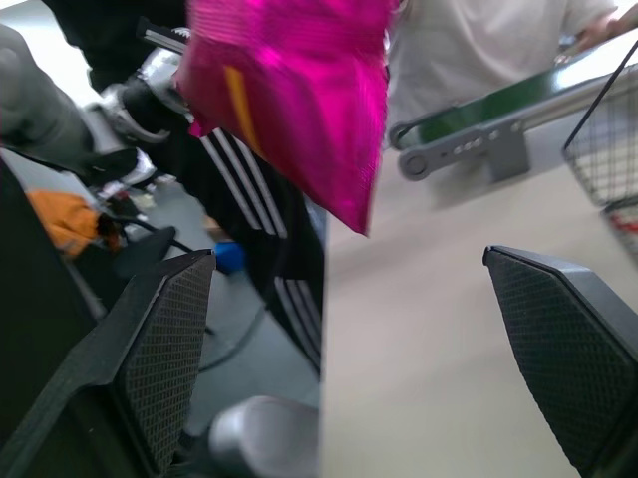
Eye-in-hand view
Prompt: Give me the depth of the point at [619, 433]. (Unit: cm) Answer in a sentence.
Response: The depth at the point at [619, 433] is 6.0 centimeters.

Prompt: Could you work out the distance between the point at [482, 16] and the point at [143, 390], in cm? Answer in a sentence.
Response: Between the point at [482, 16] and the point at [143, 390], the distance is 92.6 centimeters.

Prompt: Between the point at [526, 336] and the point at [555, 329], how far is it, in cm? Answer in a sentence.
Response: The vector from the point at [555, 329] to the point at [526, 336] has a length of 1.1 centimeters.

